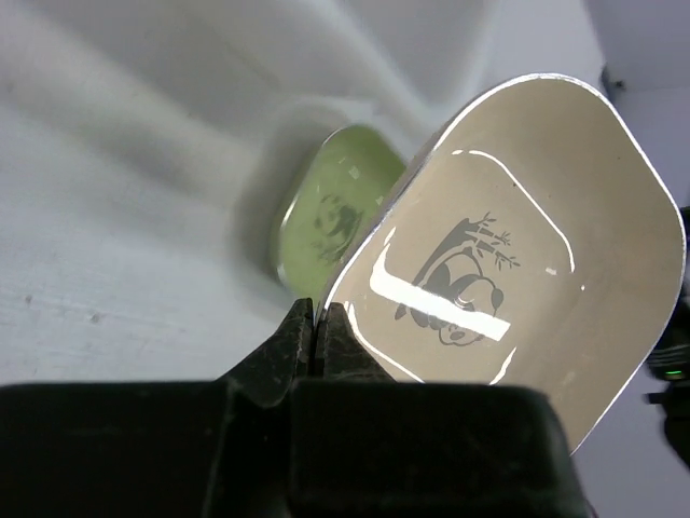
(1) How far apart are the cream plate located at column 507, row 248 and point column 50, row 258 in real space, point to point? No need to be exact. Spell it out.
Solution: twenty-three centimetres
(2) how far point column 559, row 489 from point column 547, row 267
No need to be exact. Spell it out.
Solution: twenty centimetres
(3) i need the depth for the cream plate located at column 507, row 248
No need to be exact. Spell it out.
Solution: twenty centimetres
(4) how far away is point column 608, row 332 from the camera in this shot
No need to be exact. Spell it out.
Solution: twenty centimetres
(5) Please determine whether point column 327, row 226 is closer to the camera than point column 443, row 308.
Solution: no
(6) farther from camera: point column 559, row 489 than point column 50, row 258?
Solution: no
